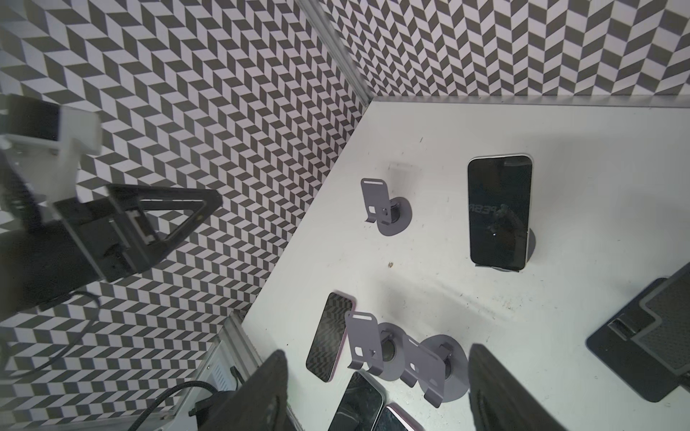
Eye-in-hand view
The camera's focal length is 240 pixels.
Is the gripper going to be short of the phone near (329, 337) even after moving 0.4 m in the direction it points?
No

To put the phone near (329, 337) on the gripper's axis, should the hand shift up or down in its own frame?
Go down.

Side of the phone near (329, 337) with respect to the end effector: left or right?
Left, that's it.

